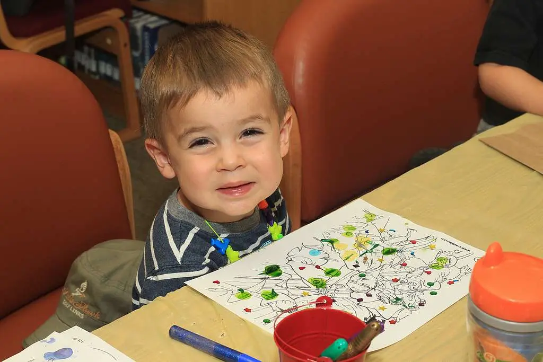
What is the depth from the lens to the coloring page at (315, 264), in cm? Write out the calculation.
Opposite edges: (187, 283), (482, 251)
True size across the view ≈ 33.9 cm
Size in the image = √((482 − 187)² + (283 − 251)²) = 297 px
Focal length ≈ 1250 px
Depth = focal length × true size / size in the image = 1250 × 33.9 / 297 = 142.7 cm
